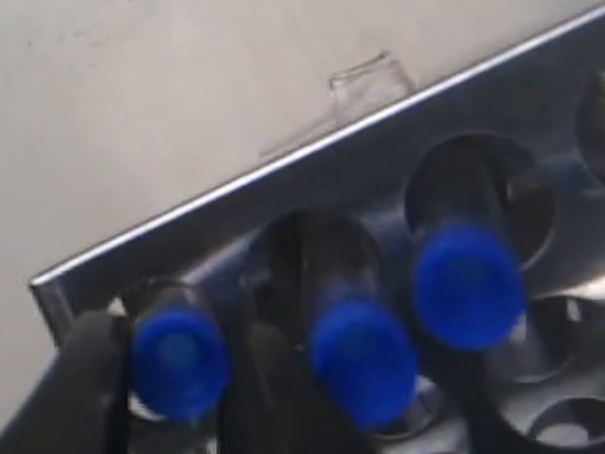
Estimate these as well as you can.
Input: depth of point 176,425
Answer in a sentence.
Output: Along the camera's viewing axis, point 176,425 is 14.6cm out.
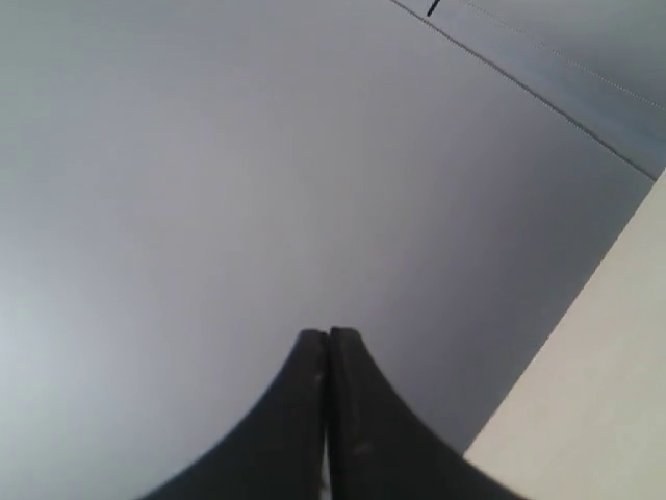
Input: depth of point 657,123
Answer in a sentence.
Output: Along the camera's viewing axis, point 657,123 is 84.8cm out.
